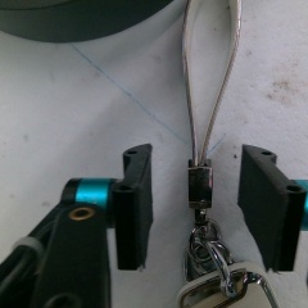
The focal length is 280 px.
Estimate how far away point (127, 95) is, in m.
0.121
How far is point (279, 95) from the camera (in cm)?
11.5
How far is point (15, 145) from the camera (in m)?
0.125
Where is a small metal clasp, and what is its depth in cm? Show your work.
Position in the image: (199, 184)
Edge pixels: (200, 166), (200, 224)
Size in pixels = 224 - 166 = 58 px
True size ≈ 2.3 cm
Depth = focal length × true size / size in pixels = 280 × 2.3 / 58 = 11.1 cm
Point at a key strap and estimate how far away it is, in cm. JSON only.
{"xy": [208, 83], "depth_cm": 11.8}
